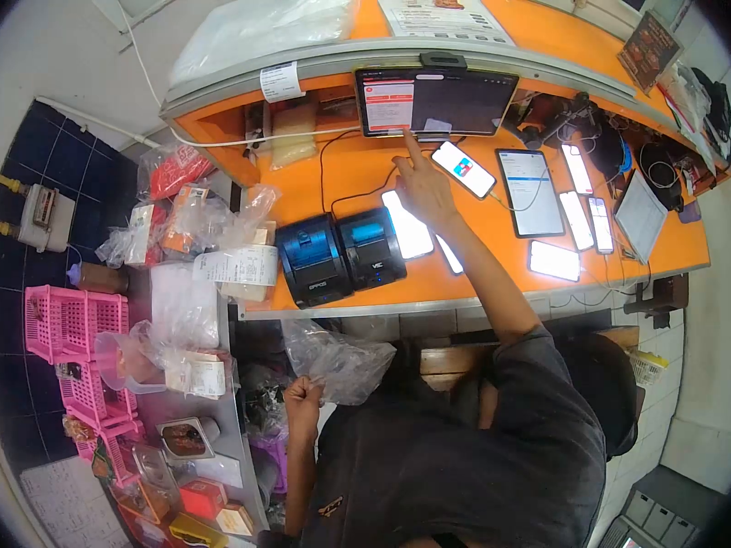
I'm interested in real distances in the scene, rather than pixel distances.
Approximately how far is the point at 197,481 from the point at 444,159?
108.5 cm

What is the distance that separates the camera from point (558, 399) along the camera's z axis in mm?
231

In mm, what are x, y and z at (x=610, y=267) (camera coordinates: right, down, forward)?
(698, -16, 573)

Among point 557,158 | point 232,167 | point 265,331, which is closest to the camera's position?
point 232,167

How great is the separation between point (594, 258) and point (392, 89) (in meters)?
0.669

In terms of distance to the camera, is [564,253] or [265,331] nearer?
[564,253]

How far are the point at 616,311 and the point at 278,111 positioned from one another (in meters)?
2.174

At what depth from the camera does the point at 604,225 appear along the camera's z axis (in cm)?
58.5

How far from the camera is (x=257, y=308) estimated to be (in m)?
0.611

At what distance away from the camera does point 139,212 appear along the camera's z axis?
0.599 m

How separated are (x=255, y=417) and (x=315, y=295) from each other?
649 millimetres

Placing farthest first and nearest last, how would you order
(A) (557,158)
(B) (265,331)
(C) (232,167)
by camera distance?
(B) (265,331) > (A) (557,158) > (C) (232,167)

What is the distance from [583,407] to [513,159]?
24.97 inches

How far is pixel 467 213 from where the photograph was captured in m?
0.617

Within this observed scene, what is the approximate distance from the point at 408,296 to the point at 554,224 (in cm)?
47.9

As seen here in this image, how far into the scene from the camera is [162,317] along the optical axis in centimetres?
60.6

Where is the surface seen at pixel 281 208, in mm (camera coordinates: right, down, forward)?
(-197, -156, 634)

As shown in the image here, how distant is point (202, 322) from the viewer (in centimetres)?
58.7

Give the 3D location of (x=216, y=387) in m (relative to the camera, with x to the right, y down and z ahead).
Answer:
(-0.332, 0.257, 0.529)

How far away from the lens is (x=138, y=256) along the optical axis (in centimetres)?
58.2

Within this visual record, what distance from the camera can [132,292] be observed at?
25.54 inches

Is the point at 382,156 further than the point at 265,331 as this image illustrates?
No
